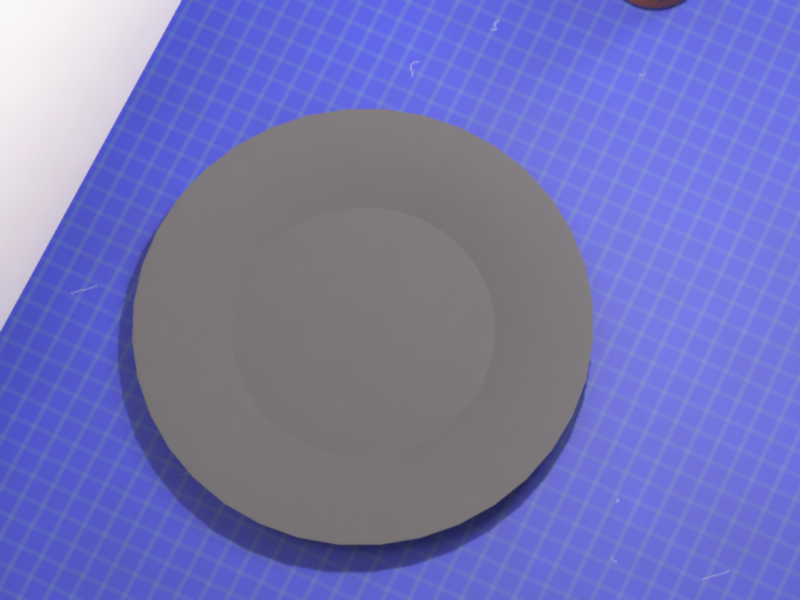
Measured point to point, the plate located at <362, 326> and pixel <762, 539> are 0.23 m apart.
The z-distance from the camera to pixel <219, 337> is 1.66 m.
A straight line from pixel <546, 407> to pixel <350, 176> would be 0.16 m long.
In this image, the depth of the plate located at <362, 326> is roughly 1.67 m.
